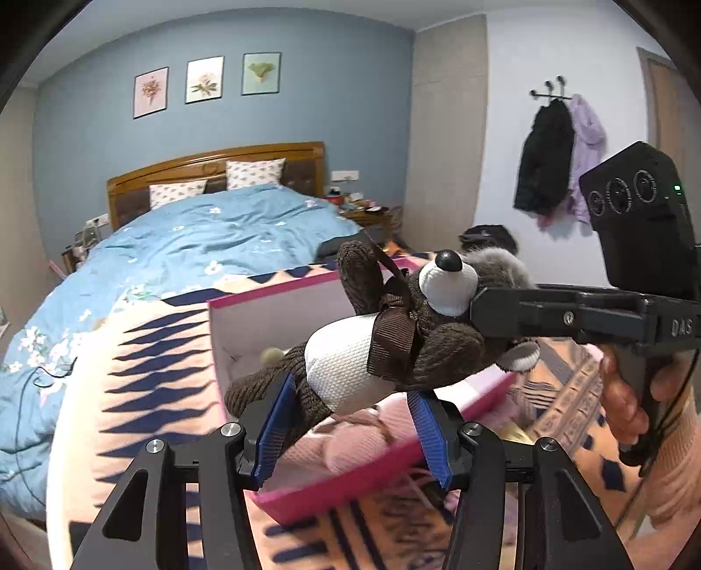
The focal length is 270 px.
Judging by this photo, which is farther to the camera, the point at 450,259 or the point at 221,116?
the point at 221,116

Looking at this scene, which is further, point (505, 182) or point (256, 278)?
point (505, 182)

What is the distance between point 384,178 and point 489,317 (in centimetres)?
252.3

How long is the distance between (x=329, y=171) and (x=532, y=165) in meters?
1.585

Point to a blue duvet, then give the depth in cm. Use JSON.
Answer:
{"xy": [196, 236], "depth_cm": 92.2}

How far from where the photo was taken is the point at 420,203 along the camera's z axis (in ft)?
7.541

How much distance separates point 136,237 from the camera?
1.134m

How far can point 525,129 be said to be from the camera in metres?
1.129

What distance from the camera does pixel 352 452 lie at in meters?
0.220

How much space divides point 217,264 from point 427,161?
2.008m

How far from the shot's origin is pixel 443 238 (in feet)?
7.084

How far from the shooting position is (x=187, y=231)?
3.193ft

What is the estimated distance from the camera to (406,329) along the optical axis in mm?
101

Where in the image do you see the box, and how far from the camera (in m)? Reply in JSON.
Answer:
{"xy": [246, 302], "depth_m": 0.323}

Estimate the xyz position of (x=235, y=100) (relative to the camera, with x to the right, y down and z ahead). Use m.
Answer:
(-0.886, -1.576, 1.435)

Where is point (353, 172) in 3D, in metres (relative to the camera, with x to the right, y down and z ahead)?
(0.010, -1.208, 2.156)

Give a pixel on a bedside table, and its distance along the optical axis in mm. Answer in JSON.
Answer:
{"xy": [368, 210], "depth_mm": 2082}

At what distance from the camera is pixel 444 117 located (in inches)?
65.77

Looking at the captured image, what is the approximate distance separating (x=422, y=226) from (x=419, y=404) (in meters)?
2.495

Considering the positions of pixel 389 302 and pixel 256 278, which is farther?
pixel 256 278
